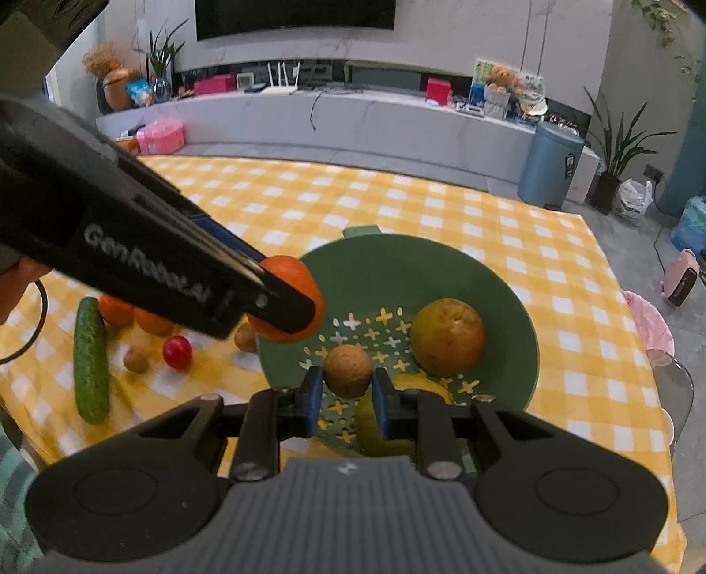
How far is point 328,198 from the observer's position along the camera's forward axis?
19.01 inches

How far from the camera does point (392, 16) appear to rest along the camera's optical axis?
1.203 meters

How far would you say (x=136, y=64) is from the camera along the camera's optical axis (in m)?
1.595

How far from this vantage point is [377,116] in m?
1.484

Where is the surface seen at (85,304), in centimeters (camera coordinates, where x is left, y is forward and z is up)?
(28.3, 27.4, -0.7)

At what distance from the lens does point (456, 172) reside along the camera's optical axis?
1.549m

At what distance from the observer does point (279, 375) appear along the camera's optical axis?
209 millimetres

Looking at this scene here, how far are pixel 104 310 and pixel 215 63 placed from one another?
2138 mm

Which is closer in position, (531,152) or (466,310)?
(466,310)

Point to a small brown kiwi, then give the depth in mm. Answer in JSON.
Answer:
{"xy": [347, 369], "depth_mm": 137}

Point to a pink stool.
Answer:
(648, 322)

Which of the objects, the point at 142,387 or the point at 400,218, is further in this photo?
the point at 400,218

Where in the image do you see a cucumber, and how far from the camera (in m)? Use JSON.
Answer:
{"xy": [90, 360], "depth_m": 0.230}

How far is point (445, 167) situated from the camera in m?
1.583

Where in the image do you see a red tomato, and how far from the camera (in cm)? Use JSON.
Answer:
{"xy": [177, 352], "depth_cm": 26.1}

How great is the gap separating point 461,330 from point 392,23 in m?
1.729

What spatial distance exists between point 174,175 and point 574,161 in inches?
60.04

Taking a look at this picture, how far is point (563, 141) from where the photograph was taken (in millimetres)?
1089

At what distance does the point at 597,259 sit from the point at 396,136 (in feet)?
4.480

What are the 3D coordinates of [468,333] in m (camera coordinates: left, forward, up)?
(-0.089, 0.234, -0.027)

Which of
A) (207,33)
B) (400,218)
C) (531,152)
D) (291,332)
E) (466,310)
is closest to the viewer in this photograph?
(291,332)
